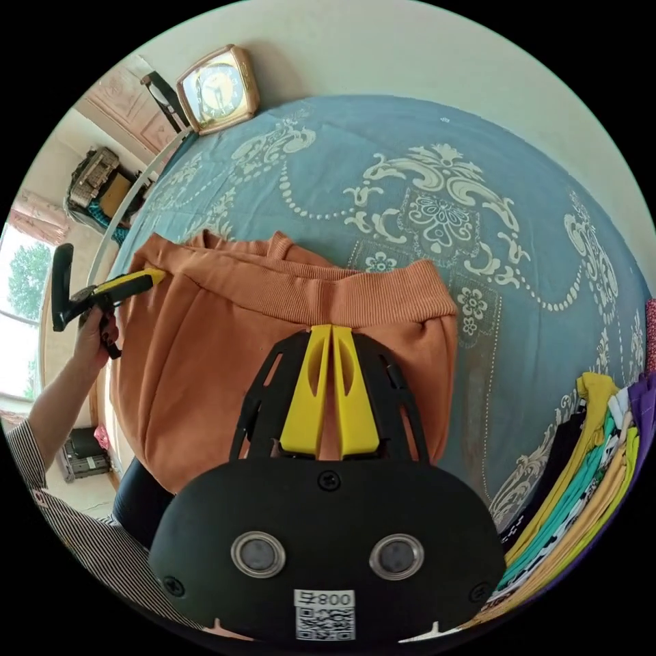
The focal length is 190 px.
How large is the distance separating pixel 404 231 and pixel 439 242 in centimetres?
5.3

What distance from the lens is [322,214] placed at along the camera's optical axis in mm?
277

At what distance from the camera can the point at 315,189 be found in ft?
0.95

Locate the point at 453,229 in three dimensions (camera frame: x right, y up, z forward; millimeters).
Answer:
(183, 153, 228)

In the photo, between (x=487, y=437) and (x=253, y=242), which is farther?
(x=253, y=242)

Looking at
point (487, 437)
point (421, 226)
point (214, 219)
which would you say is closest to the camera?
point (487, 437)

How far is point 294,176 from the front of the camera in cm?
30.8

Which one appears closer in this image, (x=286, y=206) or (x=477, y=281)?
(x=477, y=281)

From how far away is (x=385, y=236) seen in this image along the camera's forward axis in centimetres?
24.8

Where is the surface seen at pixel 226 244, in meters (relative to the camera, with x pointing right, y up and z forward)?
(-0.192, 0.162, 0.302)

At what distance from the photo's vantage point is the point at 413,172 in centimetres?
25.2

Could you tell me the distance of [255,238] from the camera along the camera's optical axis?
0.986 ft

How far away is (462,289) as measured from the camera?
215 mm

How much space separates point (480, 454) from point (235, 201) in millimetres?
627

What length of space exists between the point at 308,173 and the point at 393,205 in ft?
0.62

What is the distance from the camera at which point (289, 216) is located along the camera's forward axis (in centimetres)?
29.1

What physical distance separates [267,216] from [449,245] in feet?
1.01

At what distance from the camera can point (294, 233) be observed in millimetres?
282

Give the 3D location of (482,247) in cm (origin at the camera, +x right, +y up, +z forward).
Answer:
(22.5, 12.6, 21.5)

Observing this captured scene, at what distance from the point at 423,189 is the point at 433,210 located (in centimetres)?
4.8

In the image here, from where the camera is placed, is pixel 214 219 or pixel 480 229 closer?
pixel 480 229

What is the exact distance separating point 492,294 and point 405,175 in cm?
24.5

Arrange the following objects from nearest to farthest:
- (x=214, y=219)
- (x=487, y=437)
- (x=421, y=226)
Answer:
1. (x=487, y=437)
2. (x=421, y=226)
3. (x=214, y=219)
